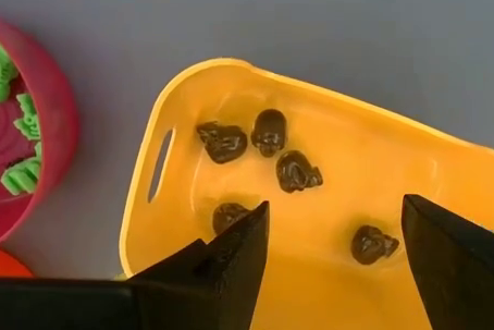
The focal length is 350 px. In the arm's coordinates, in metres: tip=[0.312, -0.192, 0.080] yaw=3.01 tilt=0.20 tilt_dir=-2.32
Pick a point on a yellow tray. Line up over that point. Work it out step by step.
Yellow tray: pixel (455, 186)
Where the gripper would land: (298, 161)
Gap right in the image ≈ 0.080 m
Gap up in the image ≈ -0.014 m
Image right, in the arm's axes = (cos(yaw), sin(yaw)) = (cos(3.01), sin(3.01)) = (-0.991, 0.131)
Image up, in the arm's axes = (-sin(yaw), cos(yaw)) = (-0.131, -0.991)
Move = gap right × image right + gap up × image up = 0.080 × (-0.991, 0.131) + (-0.014) × (-0.131, -0.991) = (-0.077, 0.024) m
Goal = tip + move = (0.312, -0.192) + (-0.077, 0.024) = (0.235, -0.168) m
Distance to move = √((-0.077)² + 0.024²) = 0.081 m
Lined up to begin with (within 0.02 m)? 0.081 ≥ 0.02, so no
